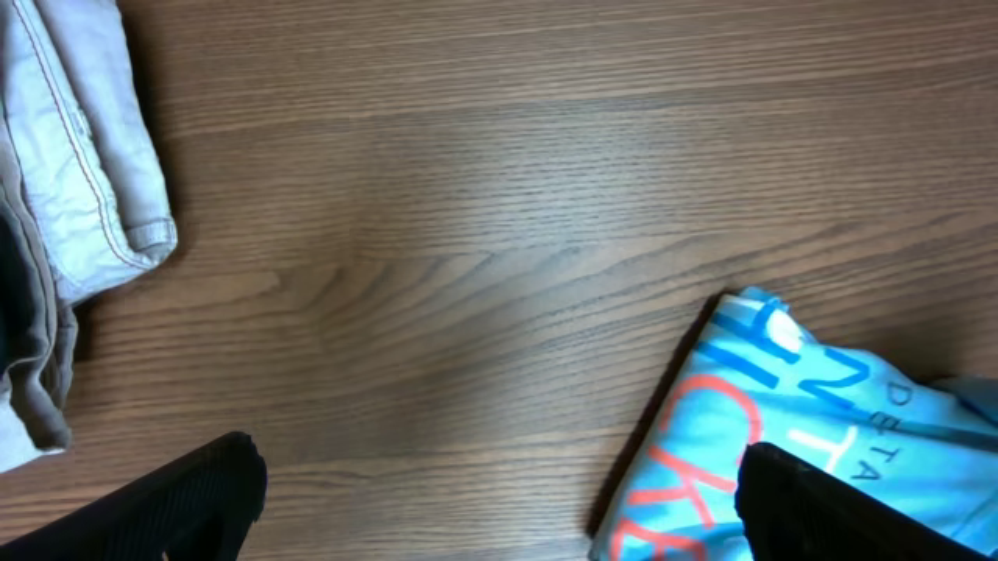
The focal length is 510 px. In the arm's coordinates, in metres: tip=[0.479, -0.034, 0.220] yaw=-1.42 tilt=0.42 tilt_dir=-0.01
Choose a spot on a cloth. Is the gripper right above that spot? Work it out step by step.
Cloth: pixel (791, 391)
Spot straight below the gripper: (473, 320)
Offset right in the image ~ 0.184 m
Offset up in the image ~ -0.037 m
Image right, in the arm's axes = (cos(yaw), sin(yaw)) = (cos(-1.42), sin(-1.42)) = (0.150, -0.989)
Image up, in the arm's axes = (-sin(yaw), cos(yaw)) = (0.989, 0.150)
Move = offset right * image right + offset up * image up = 0.184 * (0.150, -0.989) + (-0.037) * (0.989, 0.150) = (-0.009, -0.188) m
Goal = tip + move = (0.479, -0.034) + (-0.009, -0.188) = (0.470, -0.222) m
Length of the move = sqrt((-0.009)**2 + (-0.188)**2) = 0.188 m
Lined up (within 0.02 m)? 0.188 >= 0.02, so no
